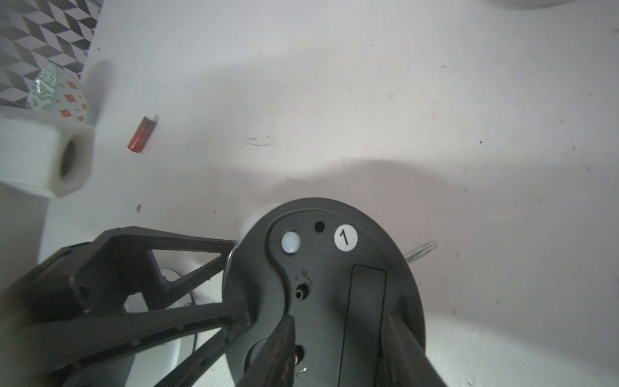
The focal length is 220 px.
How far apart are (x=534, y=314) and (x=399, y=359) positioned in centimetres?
10.7

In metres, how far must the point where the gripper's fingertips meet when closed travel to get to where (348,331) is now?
0.015

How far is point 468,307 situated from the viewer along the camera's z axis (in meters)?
0.131

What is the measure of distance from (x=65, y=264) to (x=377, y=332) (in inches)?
6.36

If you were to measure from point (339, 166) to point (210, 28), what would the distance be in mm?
286

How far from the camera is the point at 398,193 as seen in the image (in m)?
0.159

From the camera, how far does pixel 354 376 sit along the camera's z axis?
0.323ft

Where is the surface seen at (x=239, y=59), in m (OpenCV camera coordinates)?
(-0.100, -0.161, 0.261)

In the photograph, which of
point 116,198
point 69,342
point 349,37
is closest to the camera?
point 69,342

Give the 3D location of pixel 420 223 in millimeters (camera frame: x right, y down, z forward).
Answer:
(68, 14, 150)

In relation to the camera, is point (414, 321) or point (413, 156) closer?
point (414, 321)

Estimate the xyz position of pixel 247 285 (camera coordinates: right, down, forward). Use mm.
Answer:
(-44, 46, 127)

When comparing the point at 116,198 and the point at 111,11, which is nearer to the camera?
the point at 116,198

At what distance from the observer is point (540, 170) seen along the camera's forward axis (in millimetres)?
130

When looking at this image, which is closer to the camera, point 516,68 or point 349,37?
point 516,68

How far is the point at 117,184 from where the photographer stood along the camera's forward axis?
0.314 m

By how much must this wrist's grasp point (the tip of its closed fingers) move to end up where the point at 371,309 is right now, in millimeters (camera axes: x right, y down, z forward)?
(22, -4, 4)

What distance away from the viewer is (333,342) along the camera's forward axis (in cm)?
10.4

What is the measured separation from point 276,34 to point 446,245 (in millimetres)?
264

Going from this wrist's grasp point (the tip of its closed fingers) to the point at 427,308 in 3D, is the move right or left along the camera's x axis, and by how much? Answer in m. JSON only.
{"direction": "right", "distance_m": 0.067}

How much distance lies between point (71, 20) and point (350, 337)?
27.87 inches

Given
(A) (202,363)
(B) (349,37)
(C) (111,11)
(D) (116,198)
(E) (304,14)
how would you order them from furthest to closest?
(C) (111,11), (D) (116,198), (E) (304,14), (B) (349,37), (A) (202,363)

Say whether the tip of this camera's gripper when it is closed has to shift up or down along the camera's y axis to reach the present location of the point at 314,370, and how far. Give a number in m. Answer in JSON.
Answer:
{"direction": "down", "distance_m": 0.026}

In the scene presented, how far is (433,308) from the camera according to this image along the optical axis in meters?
0.137

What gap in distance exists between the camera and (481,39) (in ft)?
0.514

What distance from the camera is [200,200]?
0.783 ft

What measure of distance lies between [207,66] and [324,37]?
0.550 feet
